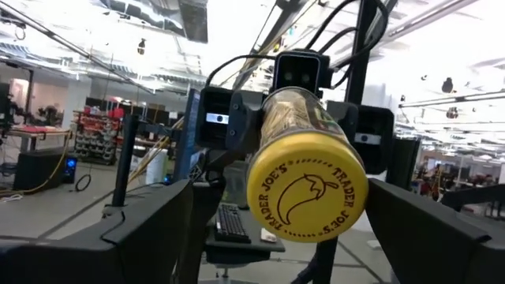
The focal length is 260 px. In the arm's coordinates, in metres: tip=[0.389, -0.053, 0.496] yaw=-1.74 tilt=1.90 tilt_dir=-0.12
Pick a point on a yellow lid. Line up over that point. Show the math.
Yellow lid: pixel (306, 188)
Spot straight below the gripper: (278, 189)
Offset right in the picture ≈ 0.010 m
Offset up in the picture ≈ -0.010 m
Picture right, in the arm's axes = (cos(yaw), sin(yaw)) = (cos(-1.74), sin(-1.74)) = (-0.168, -0.986)
Picture up, in the arm's axes = (-sin(yaw), cos(yaw)) = (0.986, -0.168)
Move = offset right × picture right + offset up × picture up = 0.010 × (-0.168, -0.986) + (-0.010) × (0.986, -0.168) = (-0.012, -0.008) m
Goal = tip + move = (0.389, -0.053) + (-0.012, -0.008) = (0.377, -0.061) m
Length of the move = √((-0.012)² + (-0.008)²) = 0.014 m
Already lined up (within 0.02 m)? 0.014 < 0.02, so yes
